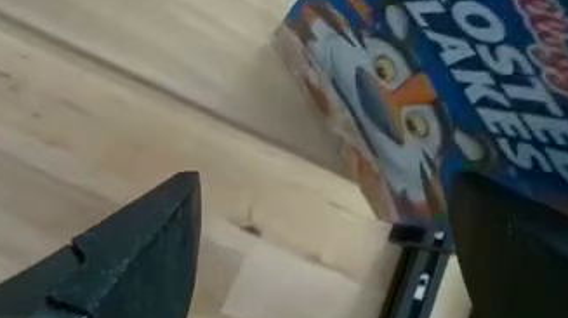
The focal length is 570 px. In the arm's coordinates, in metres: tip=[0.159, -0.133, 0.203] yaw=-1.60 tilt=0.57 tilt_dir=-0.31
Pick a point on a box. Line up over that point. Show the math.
Box: pixel (551, 33)
Spot straight below the gripper: (228, 200)
Offset right in the picture ≈ 0.021 m
Offset up in the picture ≈ 0.022 m
Picture right, in the arm's axes = (cos(yaw), sin(yaw)) = (cos(-1.60), sin(-1.60)) = (-0.029, -1.000)
Picture up, in the arm's axes = (-sin(yaw), cos(yaw)) = (1.000, -0.029)
Move = offset right × picture right + offset up × picture up = 0.021 × (-0.029, -1.000) + 0.022 × (1.000, -0.029) = (0.021, -0.022) m
New position = tip + move = (0.159, -0.133) + (0.021, -0.022) = (0.180, -0.155) m
Length of the move = √(0.021² + (-0.022)²) = 0.030 m
Lined up to begin with (within 0.02 m)? 0.030 ≥ 0.02, so no
